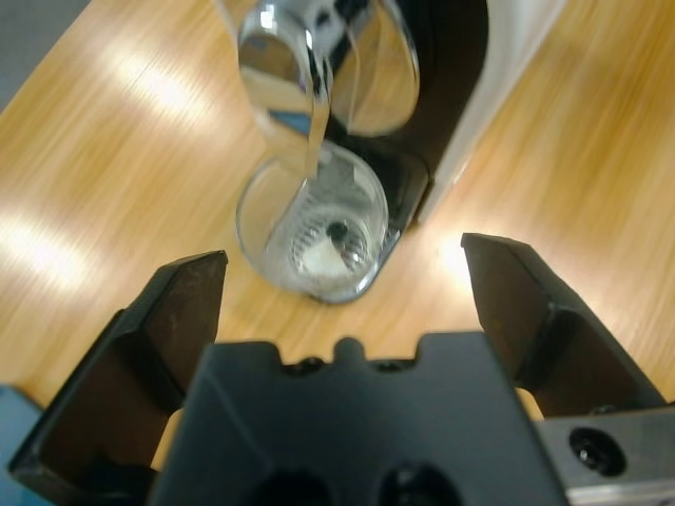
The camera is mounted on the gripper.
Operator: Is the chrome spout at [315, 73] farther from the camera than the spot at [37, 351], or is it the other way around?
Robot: The spot at [37, 351] is farther.
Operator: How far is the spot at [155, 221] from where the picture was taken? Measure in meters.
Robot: I'd say 0.269 m.
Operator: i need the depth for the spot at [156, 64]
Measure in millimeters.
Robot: 294 mm or so.
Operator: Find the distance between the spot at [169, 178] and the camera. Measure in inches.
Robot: I'd estimate 10.8 in.
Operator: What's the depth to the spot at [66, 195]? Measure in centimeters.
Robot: Depth: 27.9 cm.
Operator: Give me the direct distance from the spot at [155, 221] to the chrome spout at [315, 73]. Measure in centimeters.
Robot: It's about 24.6 cm.
